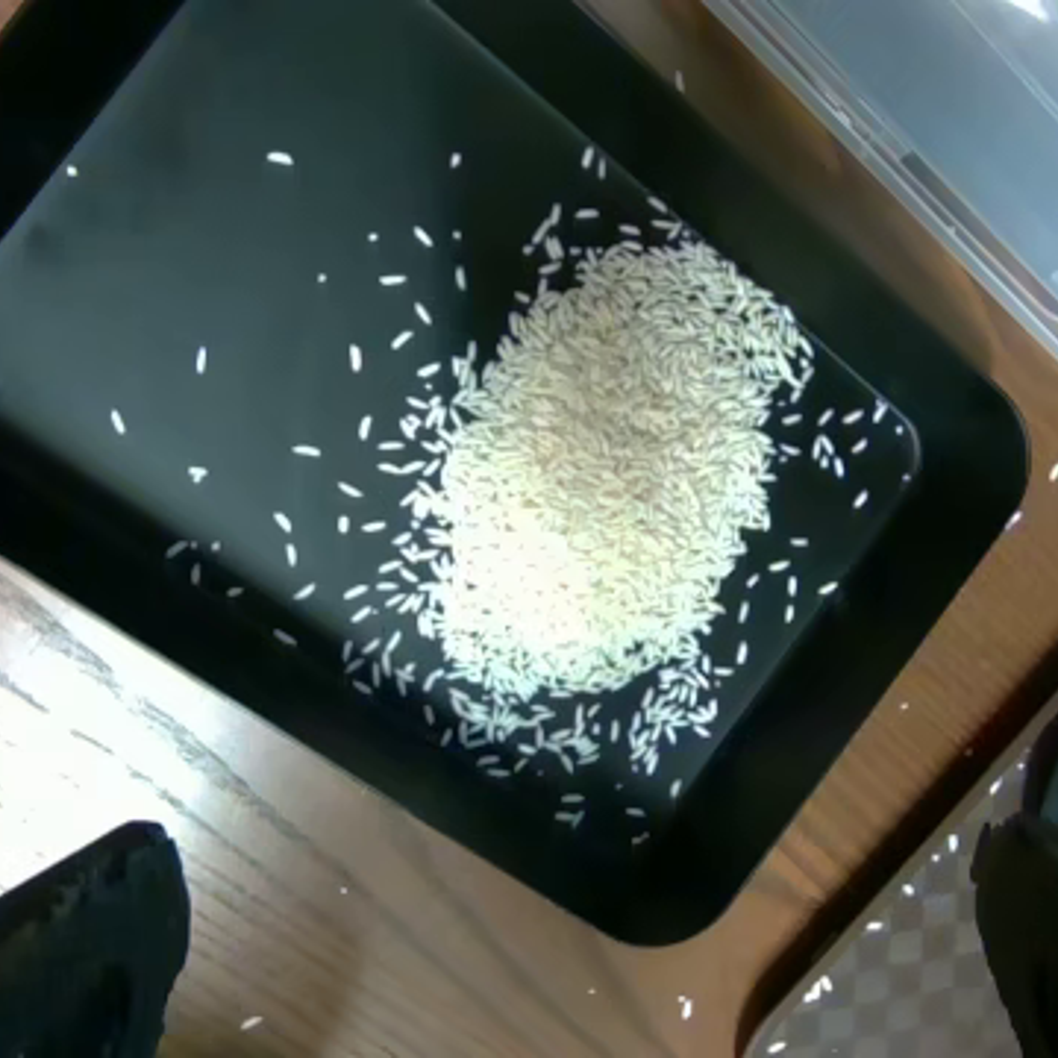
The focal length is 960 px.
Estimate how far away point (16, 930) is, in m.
0.075
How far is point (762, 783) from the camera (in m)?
0.289
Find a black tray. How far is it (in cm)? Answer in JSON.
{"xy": [16, 304], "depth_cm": 24.5}
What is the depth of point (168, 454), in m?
0.257
